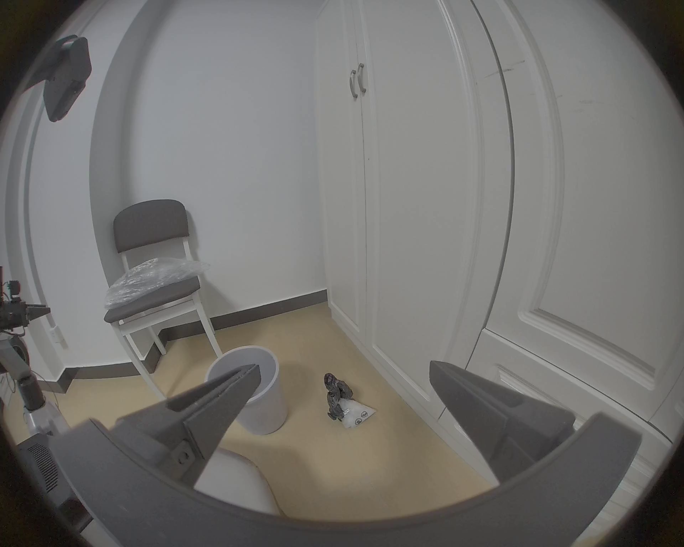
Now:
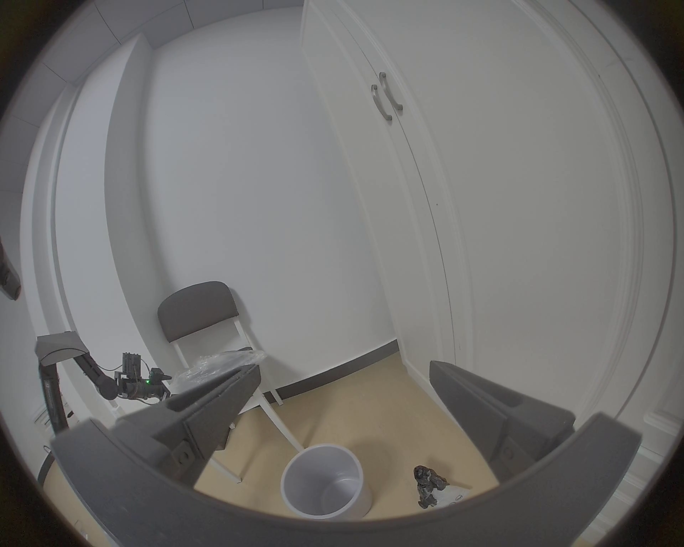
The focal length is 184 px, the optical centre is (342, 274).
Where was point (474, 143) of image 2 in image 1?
[396, 121]
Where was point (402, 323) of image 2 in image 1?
[332, 264]
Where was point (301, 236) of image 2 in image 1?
[262, 177]
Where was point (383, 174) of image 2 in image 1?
[341, 136]
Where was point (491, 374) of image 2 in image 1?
[389, 291]
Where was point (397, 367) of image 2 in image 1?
[323, 311]
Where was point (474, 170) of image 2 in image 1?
[393, 137]
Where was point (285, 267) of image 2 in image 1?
[241, 201]
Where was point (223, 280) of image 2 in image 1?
[181, 201]
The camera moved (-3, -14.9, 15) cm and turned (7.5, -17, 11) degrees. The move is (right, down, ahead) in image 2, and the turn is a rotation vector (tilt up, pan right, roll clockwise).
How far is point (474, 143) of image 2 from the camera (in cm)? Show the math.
Same point in image 1: (396, 121)
Lens distortion: too large to triangulate
Depth by eye ≈ 19.8 cm
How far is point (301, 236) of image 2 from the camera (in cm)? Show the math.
Same point in image 1: (262, 177)
Lens distortion: too large to triangulate
Depth by eye ≈ 87.6 cm
